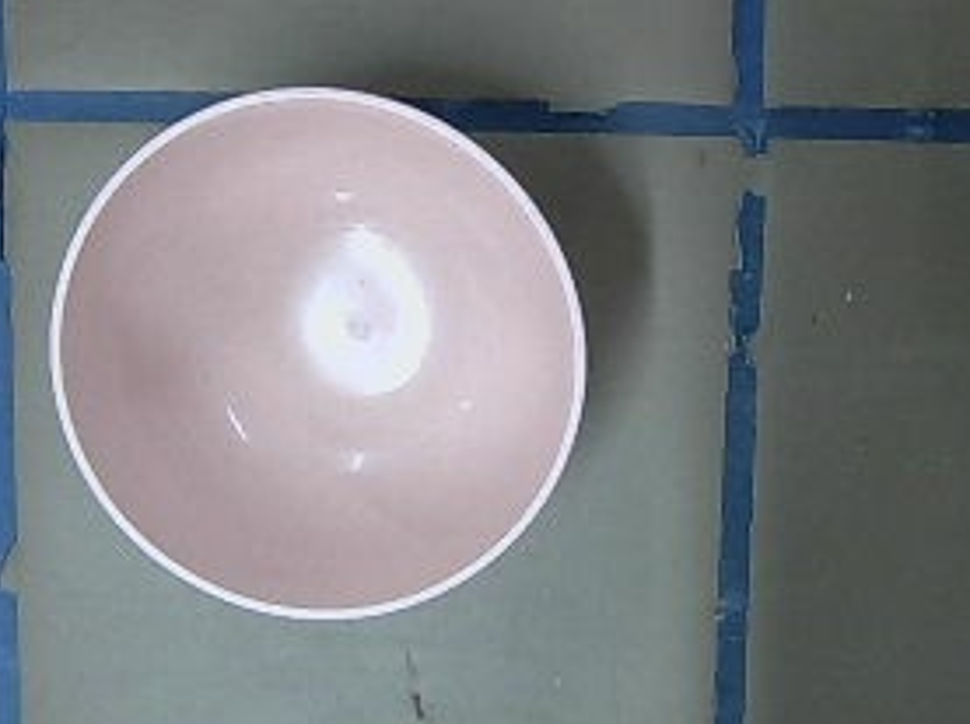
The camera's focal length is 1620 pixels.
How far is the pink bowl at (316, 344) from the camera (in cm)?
46.5
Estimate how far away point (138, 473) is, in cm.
48.2
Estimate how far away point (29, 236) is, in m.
0.520
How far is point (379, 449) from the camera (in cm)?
51.7
